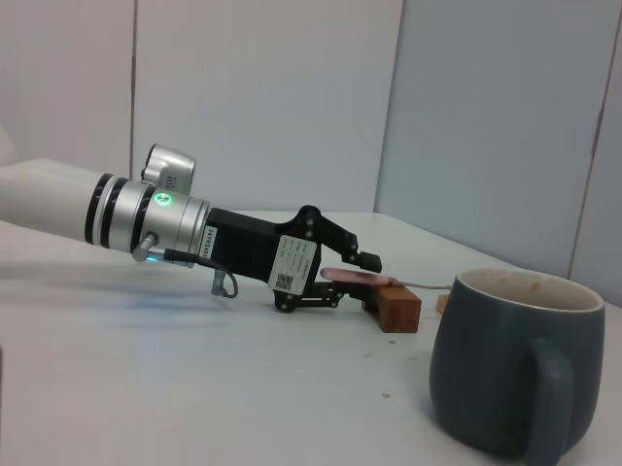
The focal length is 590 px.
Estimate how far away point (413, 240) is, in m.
0.841
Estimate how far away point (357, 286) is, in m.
0.503
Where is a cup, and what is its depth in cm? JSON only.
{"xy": [517, 364], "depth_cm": 29.9}
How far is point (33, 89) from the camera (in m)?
0.764
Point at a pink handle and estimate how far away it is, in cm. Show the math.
Pixel: (333, 274)
Opposite edges: (320, 273), (393, 280)
Apparent size = √((393 - 320)² + (280 - 273)²) = 73 px
Actual size ≈ 6.5 cm
Depth = focal length × actual size / apparent size = 590 × 6.5 / 73 = 52.5 cm
